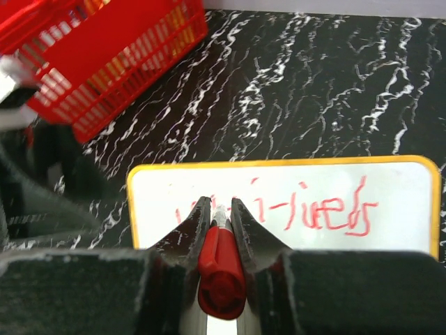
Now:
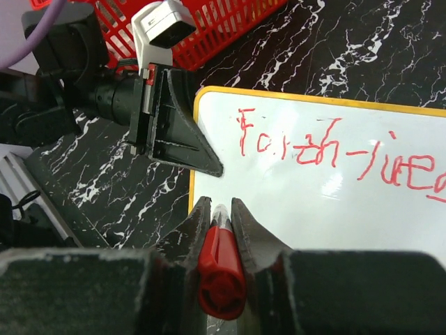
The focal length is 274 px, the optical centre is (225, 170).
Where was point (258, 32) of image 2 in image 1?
[181, 67]
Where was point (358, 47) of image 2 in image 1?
[267, 70]
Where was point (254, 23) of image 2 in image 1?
[175, 59]
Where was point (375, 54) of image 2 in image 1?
[281, 75]
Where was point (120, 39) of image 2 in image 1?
[45, 84]
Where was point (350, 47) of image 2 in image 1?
[260, 71]
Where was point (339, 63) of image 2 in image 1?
[254, 85]
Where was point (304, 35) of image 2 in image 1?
[221, 66]
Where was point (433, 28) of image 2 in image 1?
[319, 51]
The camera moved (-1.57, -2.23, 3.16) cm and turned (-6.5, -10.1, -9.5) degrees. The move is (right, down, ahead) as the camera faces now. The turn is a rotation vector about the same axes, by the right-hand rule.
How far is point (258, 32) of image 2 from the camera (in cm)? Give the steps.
Same point in image 1: (181, 67)
Lens distortion: small
With the camera's turn undone = (181, 67) rotated by (6.5, 10.1, 9.5) degrees = (249, 29)
Parallax in x = 249 − 258 = -9 px, too small to triangulate
Estimated depth ≈ 55.7 cm
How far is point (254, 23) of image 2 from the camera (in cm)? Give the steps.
Same point in image 1: (175, 59)
Lens distortion: small
With the camera's turn undone = (175, 59) rotated by (6.5, 10.1, 9.5) degrees = (245, 19)
Parallax in x = 245 − 254 = -9 px, too small to triangulate
Estimated depth ≈ 55.0 cm
